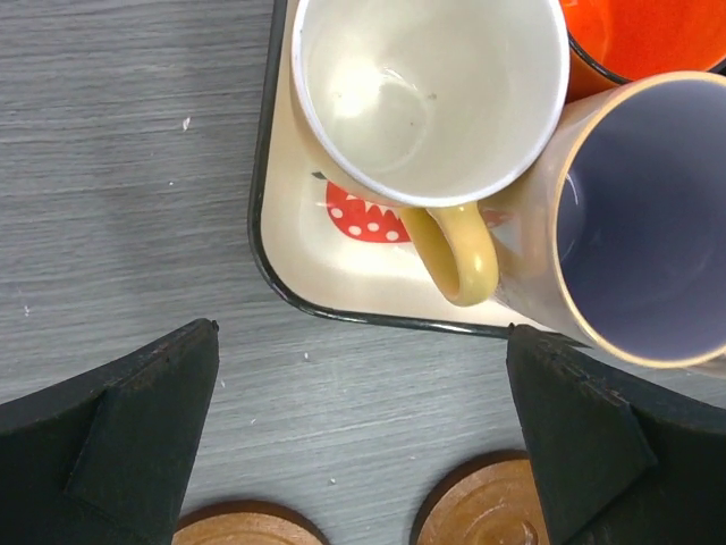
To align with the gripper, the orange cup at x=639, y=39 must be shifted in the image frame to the left.
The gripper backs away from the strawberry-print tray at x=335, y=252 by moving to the right.
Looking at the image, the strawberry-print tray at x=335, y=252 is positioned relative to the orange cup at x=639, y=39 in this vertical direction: down.
